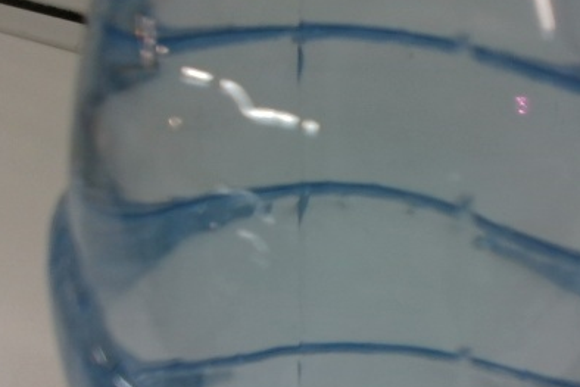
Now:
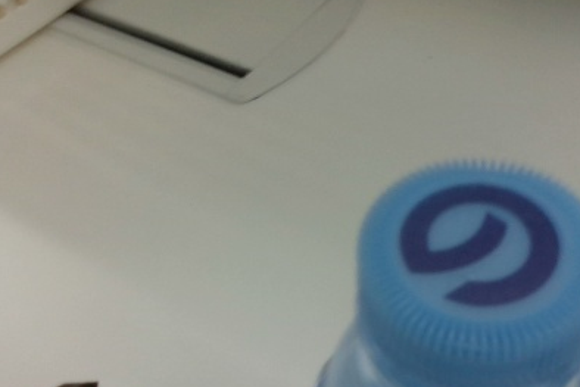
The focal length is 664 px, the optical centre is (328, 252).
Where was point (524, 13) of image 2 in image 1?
out of view
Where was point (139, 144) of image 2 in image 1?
out of view
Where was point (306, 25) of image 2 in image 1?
out of view
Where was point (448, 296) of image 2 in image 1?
moved
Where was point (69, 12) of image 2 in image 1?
out of view
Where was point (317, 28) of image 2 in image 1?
out of view
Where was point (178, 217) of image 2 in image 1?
out of view
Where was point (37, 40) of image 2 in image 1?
out of view
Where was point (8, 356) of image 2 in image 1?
out of view
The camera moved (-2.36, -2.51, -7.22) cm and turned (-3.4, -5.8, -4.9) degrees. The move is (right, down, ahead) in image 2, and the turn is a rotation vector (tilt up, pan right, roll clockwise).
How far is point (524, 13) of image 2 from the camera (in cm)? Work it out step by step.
Same point in image 1: out of view, so can't triangulate
Depth: about 37.1 cm
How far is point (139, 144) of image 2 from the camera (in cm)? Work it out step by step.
Same point in image 1: out of view, so can't triangulate
Depth: about 33.4 cm
